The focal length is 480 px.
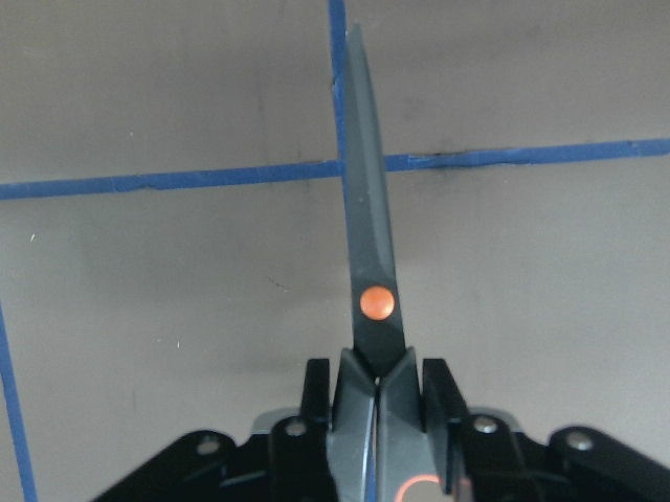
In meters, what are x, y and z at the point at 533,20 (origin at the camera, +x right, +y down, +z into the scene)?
(0.114, -0.136, 0.285)

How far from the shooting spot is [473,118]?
29.3 cm

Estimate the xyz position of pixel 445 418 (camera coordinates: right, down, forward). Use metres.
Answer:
(0.027, 0.044, 0.125)

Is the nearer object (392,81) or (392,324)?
(392,324)

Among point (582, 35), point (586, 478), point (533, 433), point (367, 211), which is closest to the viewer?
point (586, 478)

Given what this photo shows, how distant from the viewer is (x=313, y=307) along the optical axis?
1.004 feet

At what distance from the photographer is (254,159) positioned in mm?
296

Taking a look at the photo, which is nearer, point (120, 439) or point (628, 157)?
point (628, 157)

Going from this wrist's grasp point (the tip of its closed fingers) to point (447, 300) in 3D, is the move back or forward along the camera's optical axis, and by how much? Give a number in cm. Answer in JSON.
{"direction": "forward", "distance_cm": 14.4}

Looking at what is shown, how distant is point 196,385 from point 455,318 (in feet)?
0.569

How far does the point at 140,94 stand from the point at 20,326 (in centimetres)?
16.7

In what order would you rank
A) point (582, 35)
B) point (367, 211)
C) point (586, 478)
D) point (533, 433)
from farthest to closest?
point (533, 433), point (582, 35), point (367, 211), point (586, 478)

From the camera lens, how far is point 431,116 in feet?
0.959

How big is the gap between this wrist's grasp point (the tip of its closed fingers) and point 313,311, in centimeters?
15.0

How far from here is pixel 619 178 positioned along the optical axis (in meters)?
0.295

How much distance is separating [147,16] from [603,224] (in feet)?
0.996

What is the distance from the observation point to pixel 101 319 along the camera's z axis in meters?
0.310

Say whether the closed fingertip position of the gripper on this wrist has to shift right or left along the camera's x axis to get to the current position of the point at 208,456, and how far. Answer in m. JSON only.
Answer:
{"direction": "left", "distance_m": 0.040}

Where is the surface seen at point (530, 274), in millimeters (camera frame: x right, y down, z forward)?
(120, 16, 304)

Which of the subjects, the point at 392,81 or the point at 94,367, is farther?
the point at 94,367

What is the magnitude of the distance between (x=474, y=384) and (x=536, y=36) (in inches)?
8.57

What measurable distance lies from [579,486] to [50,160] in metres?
0.317

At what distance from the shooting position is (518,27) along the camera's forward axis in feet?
0.938

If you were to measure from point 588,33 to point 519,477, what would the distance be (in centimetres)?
28.4

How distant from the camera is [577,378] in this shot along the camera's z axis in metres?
0.311

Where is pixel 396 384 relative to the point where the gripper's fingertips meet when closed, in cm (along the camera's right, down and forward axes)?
(0.5, -1.7, -1.3)

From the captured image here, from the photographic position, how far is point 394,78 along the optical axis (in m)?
0.290
